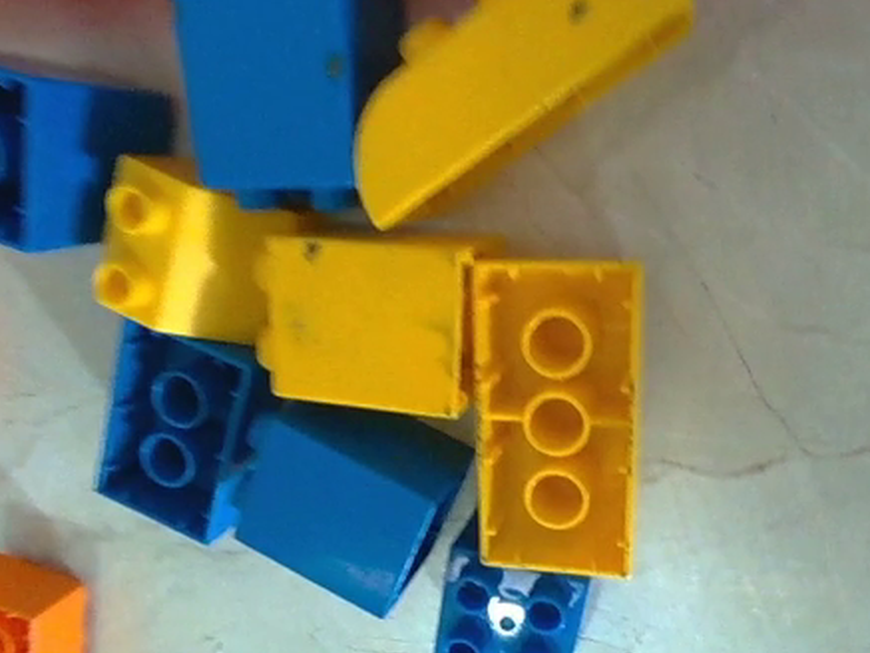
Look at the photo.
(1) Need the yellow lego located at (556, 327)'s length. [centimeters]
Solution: Estimated 6.3 centimeters.
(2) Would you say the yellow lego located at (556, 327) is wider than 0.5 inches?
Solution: Yes
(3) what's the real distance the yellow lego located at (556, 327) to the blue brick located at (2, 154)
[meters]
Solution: My estimate is 0.108 meters.
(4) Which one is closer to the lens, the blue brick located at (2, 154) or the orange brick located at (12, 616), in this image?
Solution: Should be the blue brick.
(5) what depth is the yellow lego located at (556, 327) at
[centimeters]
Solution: That's 14.9 centimeters.
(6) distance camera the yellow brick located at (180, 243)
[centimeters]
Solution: 15.5 centimeters from the camera.
